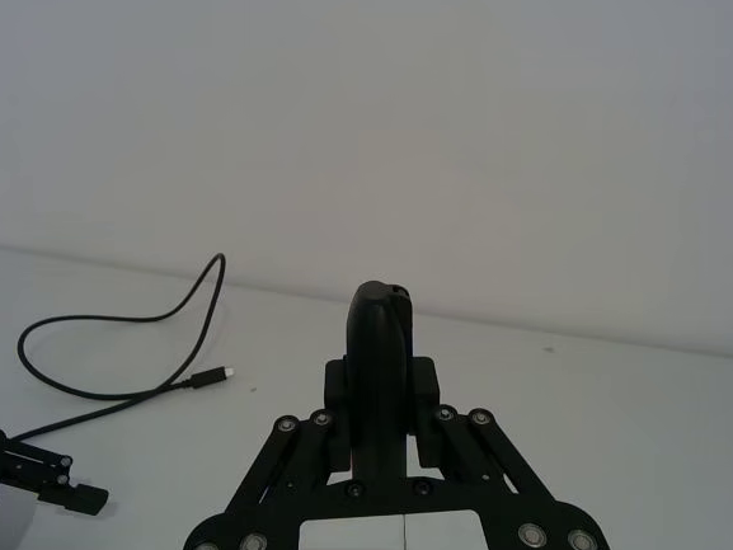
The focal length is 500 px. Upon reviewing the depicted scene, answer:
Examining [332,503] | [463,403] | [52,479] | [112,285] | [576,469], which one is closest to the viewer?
[332,503]

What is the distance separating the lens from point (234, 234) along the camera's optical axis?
0.56m

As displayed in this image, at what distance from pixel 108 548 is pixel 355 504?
0.24 meters

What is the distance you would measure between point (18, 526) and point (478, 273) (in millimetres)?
436

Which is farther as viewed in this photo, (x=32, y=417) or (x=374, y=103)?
(x=374, y=103)

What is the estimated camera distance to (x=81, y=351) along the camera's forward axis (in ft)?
1.38

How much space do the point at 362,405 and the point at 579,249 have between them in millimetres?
427

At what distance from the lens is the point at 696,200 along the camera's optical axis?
473 mm

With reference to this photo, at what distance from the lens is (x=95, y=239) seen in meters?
0.59

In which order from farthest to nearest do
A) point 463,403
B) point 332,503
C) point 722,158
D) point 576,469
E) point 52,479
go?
1. point 722,158
2. point 463,403
3. point 576,469
4. point 52,479
5. point 332,503

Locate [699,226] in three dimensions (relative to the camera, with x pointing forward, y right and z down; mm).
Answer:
(483, 322, -47)

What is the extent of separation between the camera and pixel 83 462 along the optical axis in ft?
1.06

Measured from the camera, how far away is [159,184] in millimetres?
545

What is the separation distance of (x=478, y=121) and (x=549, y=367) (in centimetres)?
23.6

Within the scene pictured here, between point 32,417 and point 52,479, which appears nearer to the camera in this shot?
point 52,479

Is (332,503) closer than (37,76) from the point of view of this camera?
Yes

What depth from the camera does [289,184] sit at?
0.52 metres

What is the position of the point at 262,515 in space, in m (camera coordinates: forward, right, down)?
(0.106, -0.022, 0.051)

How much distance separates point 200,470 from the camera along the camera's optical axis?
0.32m

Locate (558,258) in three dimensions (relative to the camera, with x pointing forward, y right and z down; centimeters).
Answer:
(52.1, 19.9, -1.7)

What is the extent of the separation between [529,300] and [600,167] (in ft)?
0.51

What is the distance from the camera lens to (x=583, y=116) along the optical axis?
1.496 feet

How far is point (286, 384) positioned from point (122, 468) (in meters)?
0.13
